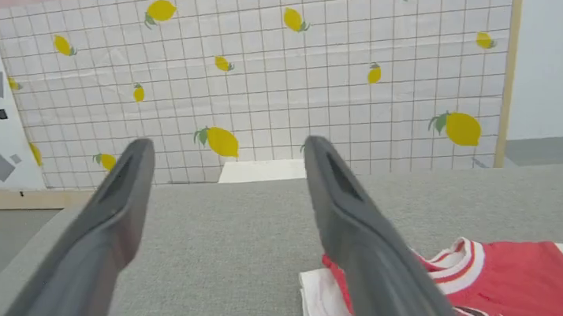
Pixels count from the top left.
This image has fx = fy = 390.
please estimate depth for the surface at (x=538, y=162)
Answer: 124.3 centimetres
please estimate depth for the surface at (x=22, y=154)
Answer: 105.3 centimetres
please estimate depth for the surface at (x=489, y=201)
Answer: 44.0 centimetres
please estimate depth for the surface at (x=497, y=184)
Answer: 47.4 centimetres
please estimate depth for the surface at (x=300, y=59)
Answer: 93.4 centimetres
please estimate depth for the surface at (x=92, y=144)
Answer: 104.0 centimetres
